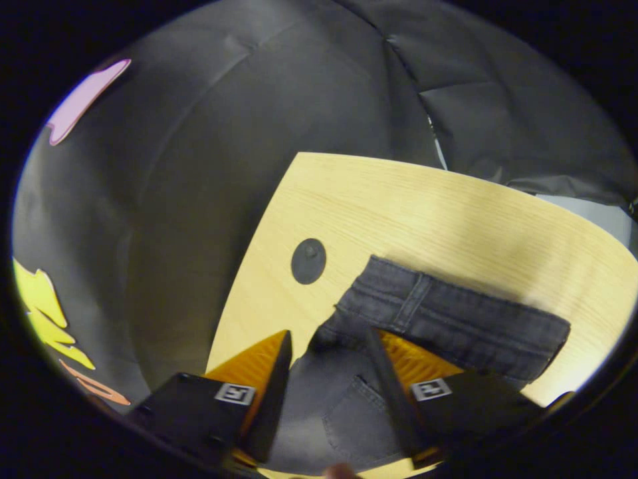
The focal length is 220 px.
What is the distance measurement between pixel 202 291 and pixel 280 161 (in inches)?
10.73

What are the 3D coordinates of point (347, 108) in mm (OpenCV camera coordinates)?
(46, -260, 305)

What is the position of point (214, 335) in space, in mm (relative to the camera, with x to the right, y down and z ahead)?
(-216, 221, 358)

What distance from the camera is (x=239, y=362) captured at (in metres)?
0.09

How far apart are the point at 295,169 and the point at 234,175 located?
3.60 inches

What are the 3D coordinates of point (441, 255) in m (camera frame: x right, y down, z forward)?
(0.091, 0.013, 0.139)

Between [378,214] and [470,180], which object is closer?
[470,180]

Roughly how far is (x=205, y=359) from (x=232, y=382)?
1.432 feet

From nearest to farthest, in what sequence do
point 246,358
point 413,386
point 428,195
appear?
point 413,386
point 246,358
point 428,195

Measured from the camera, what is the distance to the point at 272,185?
325mm

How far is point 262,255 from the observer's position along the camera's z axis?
0.30 metres

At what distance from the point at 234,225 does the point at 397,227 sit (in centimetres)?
24.3

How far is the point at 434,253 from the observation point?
14.3 centimetres

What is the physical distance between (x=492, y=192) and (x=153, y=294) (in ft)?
1.43

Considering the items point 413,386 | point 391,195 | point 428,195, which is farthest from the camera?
point 391,195

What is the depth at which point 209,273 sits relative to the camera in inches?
12.22

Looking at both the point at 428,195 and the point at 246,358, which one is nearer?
the point at 246,358

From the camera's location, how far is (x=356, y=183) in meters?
0.22

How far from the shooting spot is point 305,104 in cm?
27.6

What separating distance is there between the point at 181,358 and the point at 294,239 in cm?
39.5

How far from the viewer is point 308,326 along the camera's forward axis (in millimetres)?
204

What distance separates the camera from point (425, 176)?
0.16 m

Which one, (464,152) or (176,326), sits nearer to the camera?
(176,326)
